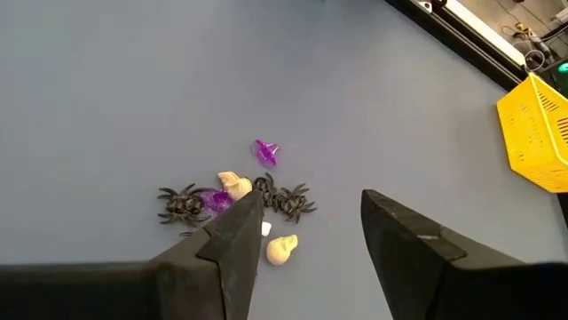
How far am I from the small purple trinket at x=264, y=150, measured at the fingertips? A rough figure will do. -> 0.11 m.
